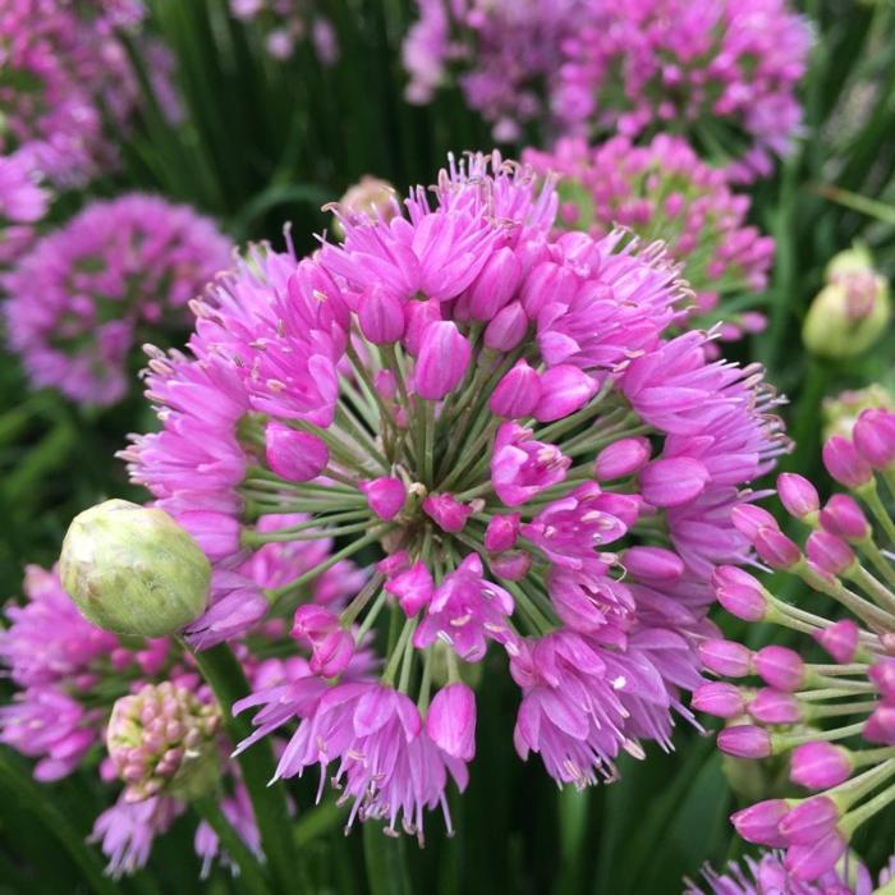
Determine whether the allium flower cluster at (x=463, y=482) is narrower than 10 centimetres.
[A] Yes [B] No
[A]
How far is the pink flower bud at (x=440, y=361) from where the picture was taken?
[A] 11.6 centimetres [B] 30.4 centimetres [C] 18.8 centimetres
[A]
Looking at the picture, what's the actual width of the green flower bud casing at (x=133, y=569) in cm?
1.1 centimetres
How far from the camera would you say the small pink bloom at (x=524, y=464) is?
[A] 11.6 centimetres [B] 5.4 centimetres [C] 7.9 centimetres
[A]
